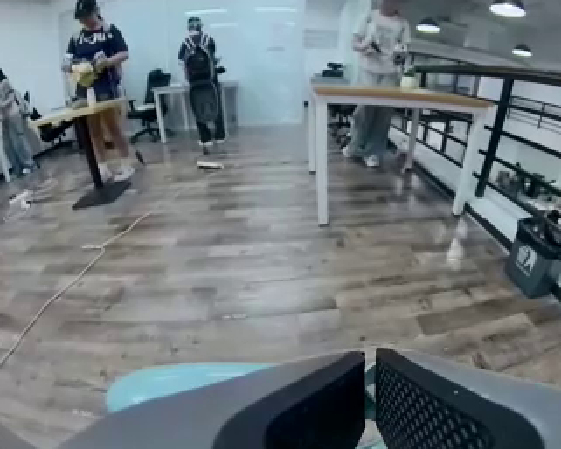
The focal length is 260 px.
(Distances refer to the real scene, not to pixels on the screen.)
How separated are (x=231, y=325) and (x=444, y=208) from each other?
4.940ft

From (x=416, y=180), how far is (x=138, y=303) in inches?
82.17

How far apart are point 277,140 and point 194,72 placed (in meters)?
1.289

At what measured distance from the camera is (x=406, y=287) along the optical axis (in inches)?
40.36

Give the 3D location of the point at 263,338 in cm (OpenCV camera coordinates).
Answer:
(-7.5, 40.0, 92.9)

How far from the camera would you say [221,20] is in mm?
3687

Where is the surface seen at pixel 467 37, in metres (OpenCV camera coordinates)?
(4.085, -4.600, 4.355)

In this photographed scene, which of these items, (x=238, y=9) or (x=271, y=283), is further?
(x=238, y=9)

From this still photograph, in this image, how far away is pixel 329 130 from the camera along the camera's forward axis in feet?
12.248

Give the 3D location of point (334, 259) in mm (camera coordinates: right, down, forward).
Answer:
(254, 171, 1254)

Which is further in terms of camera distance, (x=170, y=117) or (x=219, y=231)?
(x=170, y=117)

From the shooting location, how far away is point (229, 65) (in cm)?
401.8

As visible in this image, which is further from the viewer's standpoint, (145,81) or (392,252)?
(145,81)

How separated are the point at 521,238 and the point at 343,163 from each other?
5.990ft

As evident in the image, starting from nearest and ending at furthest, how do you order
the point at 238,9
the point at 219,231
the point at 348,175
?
the point at 219,231 → the point at 348,175 → the point at 238,9

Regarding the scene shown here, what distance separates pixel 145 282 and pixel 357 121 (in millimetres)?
2008

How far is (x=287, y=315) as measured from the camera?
1004mm

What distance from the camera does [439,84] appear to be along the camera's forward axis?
6.233m

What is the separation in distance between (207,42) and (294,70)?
1.641 metres

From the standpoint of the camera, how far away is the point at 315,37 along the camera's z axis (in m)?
4.981

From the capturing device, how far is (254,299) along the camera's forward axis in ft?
3.601

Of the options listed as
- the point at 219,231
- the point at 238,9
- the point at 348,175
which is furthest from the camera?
the point at 238,9

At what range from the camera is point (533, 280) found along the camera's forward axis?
30.53 inches
